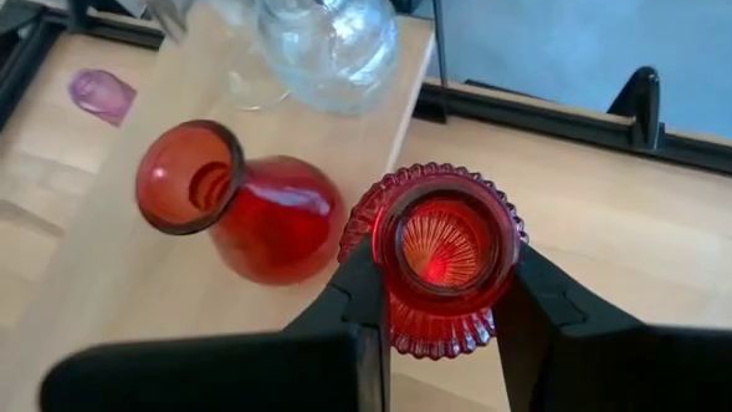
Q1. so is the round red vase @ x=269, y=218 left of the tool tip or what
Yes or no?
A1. Yes.

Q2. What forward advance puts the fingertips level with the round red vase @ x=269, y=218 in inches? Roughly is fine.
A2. About 2 in.

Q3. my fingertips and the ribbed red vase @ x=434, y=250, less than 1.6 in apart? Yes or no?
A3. Yes.

